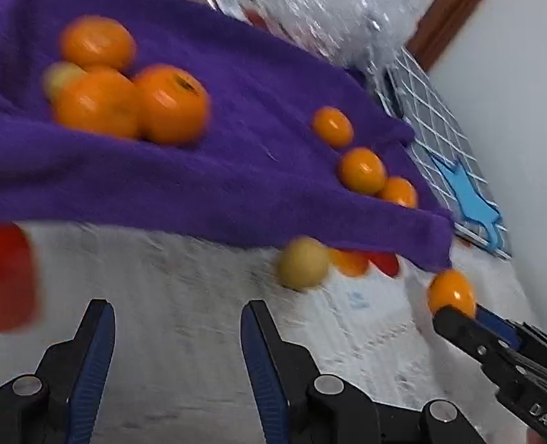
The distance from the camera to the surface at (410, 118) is 447 mm.
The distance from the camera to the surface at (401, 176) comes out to 338 mm.
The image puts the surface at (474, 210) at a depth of 447 mm.
